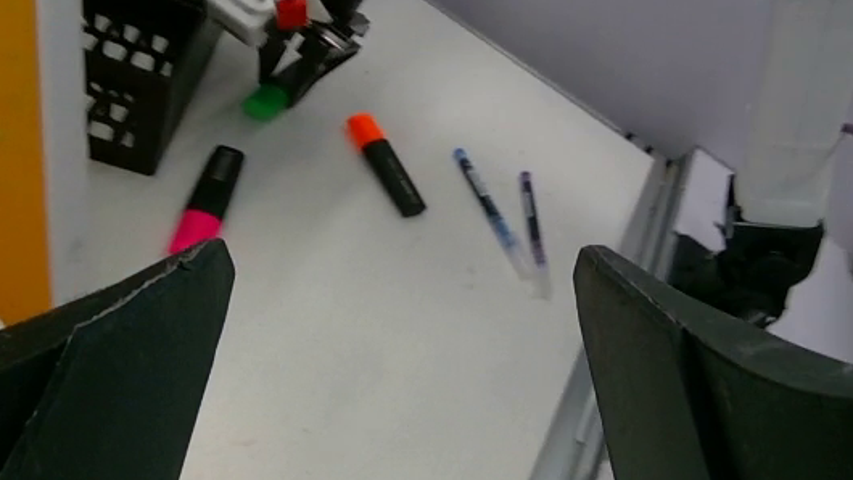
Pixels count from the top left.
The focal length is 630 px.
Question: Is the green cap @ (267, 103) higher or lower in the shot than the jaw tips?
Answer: higher

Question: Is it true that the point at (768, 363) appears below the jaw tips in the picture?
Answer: yes

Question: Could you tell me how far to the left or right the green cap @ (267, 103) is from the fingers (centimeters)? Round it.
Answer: 12 left

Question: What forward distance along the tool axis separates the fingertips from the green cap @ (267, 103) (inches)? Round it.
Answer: 12

